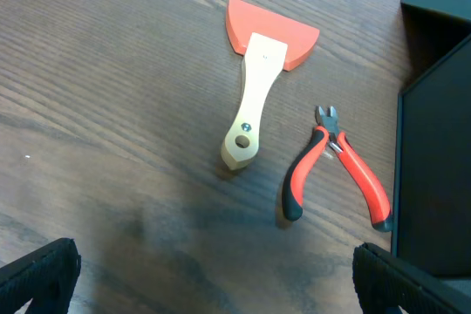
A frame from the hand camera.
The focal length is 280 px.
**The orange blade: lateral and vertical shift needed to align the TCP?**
Right 32 mm, up 72 mm

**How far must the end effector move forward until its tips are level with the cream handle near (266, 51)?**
187 mm

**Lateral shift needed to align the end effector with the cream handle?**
Right 42 mm

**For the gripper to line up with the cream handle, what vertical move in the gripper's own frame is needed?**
Up 48 mm

